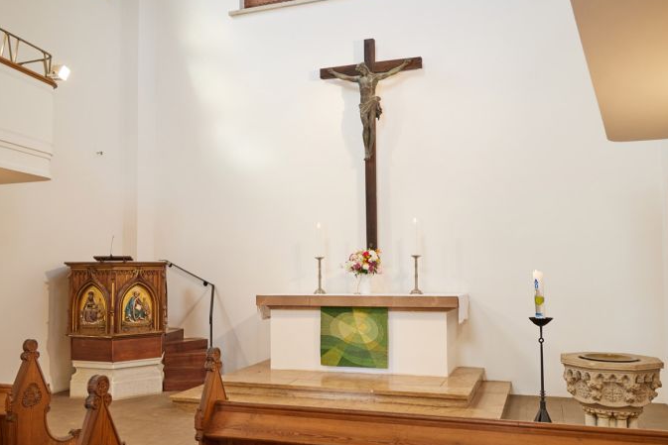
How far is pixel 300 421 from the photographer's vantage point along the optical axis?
8.19 feet

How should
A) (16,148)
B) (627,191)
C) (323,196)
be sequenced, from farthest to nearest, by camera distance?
(323,196)
(627,191)
(16,148)

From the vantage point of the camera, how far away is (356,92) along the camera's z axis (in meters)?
7.08

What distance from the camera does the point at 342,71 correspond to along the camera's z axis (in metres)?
6.96

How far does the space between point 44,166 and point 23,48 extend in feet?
5.94

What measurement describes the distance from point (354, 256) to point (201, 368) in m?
2.21

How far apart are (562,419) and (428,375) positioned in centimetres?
125

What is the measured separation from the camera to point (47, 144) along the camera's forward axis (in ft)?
17.8

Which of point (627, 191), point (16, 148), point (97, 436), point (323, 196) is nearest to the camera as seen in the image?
point (97, 436)

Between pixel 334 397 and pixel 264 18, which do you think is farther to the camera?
pixel 264 18

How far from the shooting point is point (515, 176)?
6.38 meters

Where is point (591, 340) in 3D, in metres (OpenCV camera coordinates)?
(2.63, 1.21, 5.96)

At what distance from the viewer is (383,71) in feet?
22.5

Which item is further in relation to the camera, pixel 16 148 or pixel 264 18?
pixel 264 18

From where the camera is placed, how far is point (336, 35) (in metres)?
7.25

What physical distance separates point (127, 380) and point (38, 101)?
9.67 ft

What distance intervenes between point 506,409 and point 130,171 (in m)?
5.42

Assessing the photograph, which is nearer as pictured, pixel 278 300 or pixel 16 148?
pixel 16 148

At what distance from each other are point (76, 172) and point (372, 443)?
5.78 meters

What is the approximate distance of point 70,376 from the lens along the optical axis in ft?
21.6

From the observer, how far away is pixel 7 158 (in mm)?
4962

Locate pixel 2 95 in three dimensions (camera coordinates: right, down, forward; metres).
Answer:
(-2.77, -1.06, 4.94)

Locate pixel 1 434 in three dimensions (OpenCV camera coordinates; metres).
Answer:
(-1.76, 1.12, 3.05)
